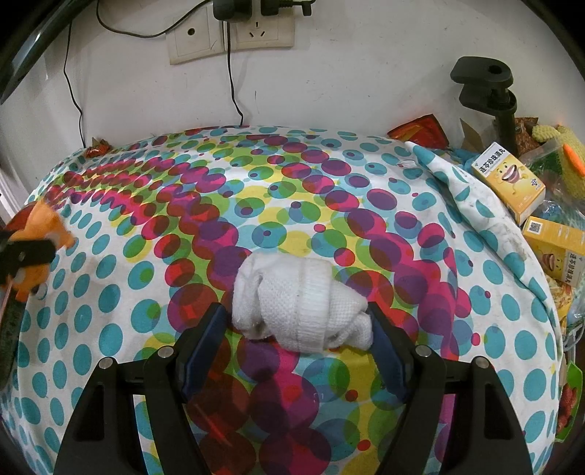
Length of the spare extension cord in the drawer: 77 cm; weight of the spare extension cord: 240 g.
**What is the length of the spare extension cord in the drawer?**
77 cm

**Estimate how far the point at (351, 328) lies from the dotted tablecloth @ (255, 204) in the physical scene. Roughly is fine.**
Approximately 0.13 meters.

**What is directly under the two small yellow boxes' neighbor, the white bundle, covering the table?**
A polka-dot tablecloth

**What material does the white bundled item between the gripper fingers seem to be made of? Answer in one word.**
Fabric

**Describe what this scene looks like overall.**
A black two-fingered gripper is positioned around a bundled white cloth item on a table covered with a colorful polka-dot cloth. Small boxes, plastic packaging and other clutter sit along the right side. Behind the table is a pale wall with an outlet and black cables.

